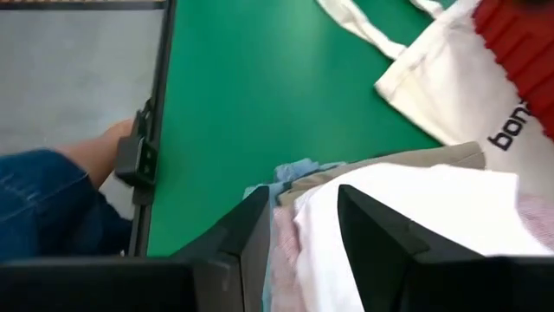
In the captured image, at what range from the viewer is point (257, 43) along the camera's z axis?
1.408 feet

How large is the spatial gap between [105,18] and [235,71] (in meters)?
1.624

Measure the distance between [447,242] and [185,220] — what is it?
11.92 inches

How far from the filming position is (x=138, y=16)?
159.2cm

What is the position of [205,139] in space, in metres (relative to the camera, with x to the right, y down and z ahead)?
(-0.091, -0.021, 0.363)

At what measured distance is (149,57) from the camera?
146.8 cm

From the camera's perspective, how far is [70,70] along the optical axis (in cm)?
143.1

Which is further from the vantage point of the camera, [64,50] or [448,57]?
[64,50]

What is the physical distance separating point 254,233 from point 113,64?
1.684 meters

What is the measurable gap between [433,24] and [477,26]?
0.065 m

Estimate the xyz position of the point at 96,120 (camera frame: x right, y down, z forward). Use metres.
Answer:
(-0.847, -0.169, 1.315)

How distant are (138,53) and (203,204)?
4.759ft

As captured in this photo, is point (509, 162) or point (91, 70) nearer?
point (509, 162)

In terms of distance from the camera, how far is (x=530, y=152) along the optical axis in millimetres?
359

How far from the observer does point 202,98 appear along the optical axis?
0.387m

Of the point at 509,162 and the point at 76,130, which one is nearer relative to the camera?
the point at 509,162

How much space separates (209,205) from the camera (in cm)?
33.0

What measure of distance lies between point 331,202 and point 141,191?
239 mm

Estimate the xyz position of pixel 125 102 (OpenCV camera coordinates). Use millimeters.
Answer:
(-728, -257, 1354)

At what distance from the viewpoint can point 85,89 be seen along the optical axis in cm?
138.3

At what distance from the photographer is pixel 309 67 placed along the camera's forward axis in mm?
414
